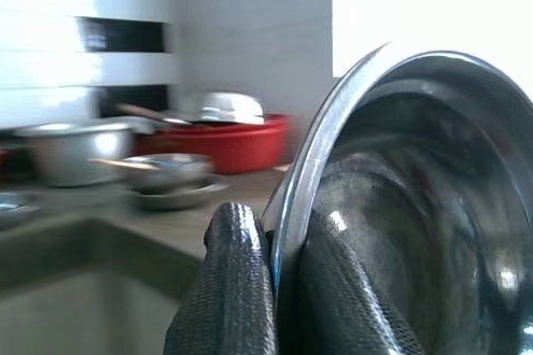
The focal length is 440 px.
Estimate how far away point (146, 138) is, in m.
1.020
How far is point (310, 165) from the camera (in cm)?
8.3
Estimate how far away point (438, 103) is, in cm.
14.0
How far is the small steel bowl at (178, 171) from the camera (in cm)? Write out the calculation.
True size ≈ 13.8 cm
Opposite edges: (126, 176), (212, 168)
Apparent size = √((212 - 126)² + (176 - 168)²) = 86 px
Depth = focal length · true size / apparent size = 440 · 13.8 / 86 = 70.6 cm
